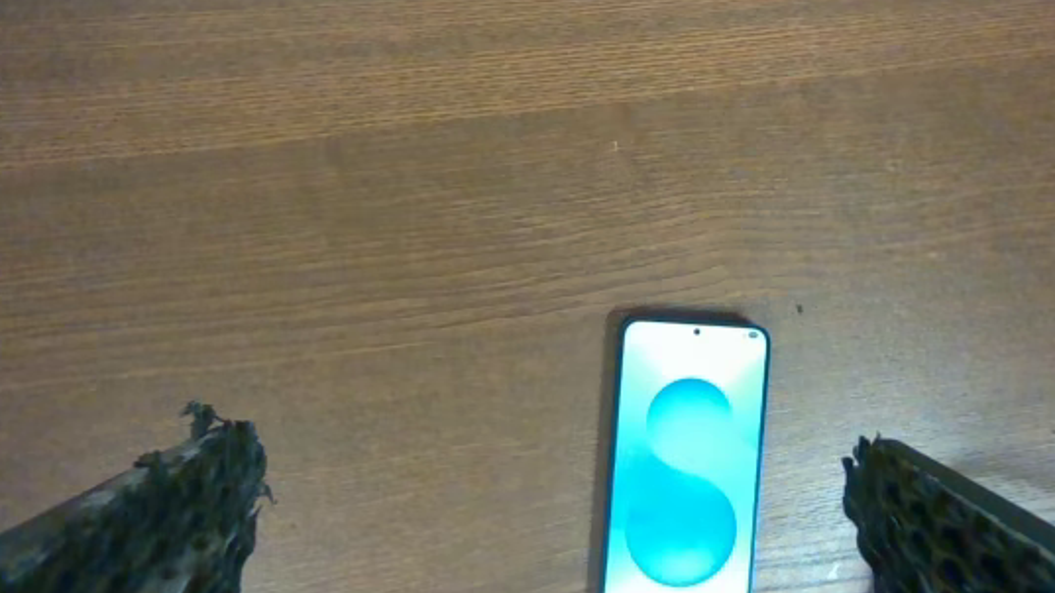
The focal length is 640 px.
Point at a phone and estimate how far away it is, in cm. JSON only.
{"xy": [692, 385], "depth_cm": 31.8}
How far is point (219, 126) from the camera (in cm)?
30.4
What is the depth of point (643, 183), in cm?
32.7
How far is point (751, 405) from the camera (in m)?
0.321
